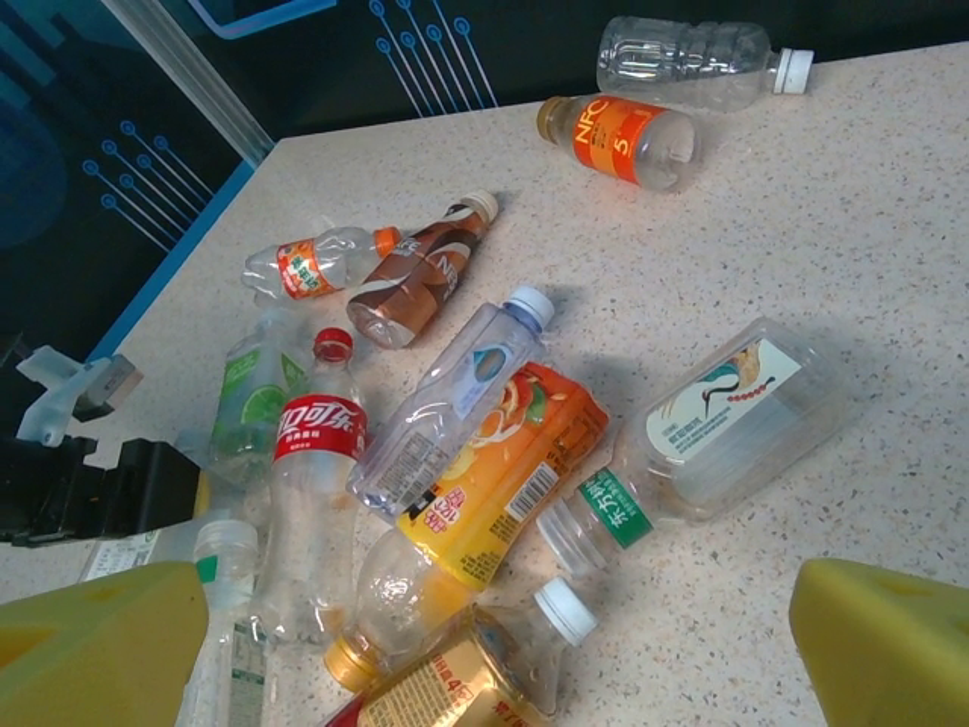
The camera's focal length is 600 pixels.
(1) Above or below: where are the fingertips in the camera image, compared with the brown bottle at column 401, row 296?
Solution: below
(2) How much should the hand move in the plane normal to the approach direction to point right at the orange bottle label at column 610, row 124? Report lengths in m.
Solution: 0.090 meters to the right and 0.041 meters up
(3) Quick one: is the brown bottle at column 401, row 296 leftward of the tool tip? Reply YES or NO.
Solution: YES
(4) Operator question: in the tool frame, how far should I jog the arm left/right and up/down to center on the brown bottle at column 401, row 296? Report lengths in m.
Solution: 0.067 meters to the left and 0.075 meters down
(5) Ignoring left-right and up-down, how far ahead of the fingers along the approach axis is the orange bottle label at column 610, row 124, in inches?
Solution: 16.2 inches
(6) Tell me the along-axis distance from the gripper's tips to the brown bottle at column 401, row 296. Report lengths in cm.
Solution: 35.6 centimeters
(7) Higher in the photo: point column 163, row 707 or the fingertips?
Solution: the fingertips
